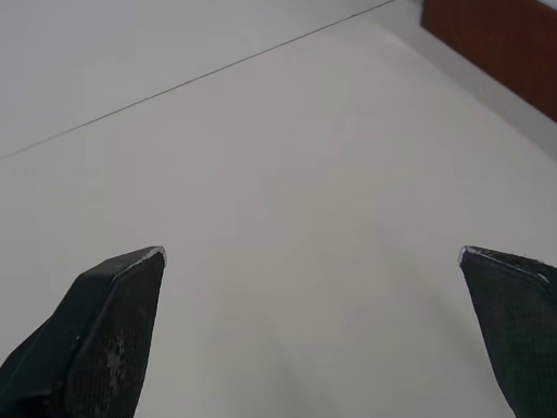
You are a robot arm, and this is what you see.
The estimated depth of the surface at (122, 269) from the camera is 0.08 metres.
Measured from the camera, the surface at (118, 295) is 0.07 metres away.
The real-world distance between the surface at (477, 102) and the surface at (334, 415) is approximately 0.19 metres.
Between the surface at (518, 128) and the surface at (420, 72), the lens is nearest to the surface at (518, 128).
